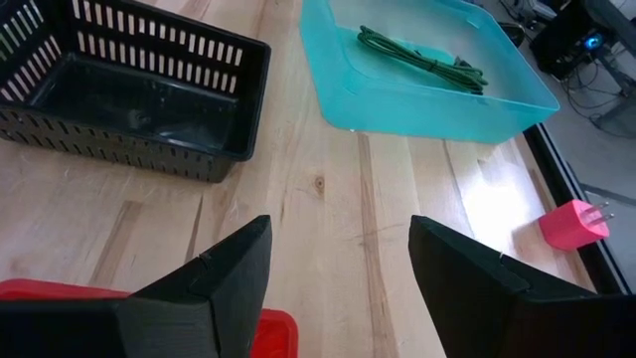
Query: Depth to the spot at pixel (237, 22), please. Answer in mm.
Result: 338 millimetres
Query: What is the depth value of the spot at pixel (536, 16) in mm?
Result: 3191 millimetres
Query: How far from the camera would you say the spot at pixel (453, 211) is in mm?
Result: 294 millimetres
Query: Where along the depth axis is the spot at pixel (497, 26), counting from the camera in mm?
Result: 417 millimetres
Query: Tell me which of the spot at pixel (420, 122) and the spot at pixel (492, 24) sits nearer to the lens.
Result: the spot at pixel (420, 122)
